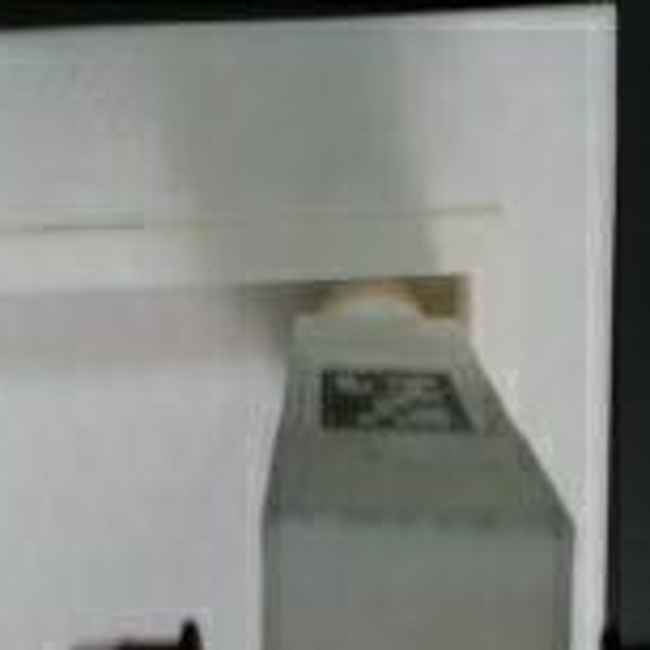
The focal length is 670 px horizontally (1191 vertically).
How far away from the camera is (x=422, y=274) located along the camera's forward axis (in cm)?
13.3

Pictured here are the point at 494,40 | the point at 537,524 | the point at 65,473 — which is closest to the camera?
the point at 537,524

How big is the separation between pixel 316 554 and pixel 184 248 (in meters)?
0.071

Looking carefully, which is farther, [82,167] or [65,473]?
[65,473]

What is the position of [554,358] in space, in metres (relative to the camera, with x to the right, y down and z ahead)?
(0.046, 0.004, 0.132)

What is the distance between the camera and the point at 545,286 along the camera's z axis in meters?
0.131

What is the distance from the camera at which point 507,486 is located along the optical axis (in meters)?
0.076

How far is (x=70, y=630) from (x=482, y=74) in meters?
0.124

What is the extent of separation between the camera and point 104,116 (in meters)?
0.131

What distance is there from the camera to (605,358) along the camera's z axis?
13.2 cm

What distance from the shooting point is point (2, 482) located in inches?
6.55

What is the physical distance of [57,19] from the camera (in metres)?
0.154

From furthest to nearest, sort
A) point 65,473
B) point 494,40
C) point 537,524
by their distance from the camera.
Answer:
point 65,473, point 494,40, point 537,524

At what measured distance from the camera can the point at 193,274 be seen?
13.3 centimetres

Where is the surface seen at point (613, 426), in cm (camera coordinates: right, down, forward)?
(7.0, 1.4, 16.0)

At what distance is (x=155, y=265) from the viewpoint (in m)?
0.133

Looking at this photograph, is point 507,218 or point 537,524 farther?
point 507,218

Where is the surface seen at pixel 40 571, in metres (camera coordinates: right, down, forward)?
(-0.070, 0.034, 0.169)

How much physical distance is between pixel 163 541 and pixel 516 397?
8.8 centimetres

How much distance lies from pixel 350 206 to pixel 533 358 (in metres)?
0.040

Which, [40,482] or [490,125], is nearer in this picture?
[490,125]

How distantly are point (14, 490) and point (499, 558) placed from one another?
0.442 ft
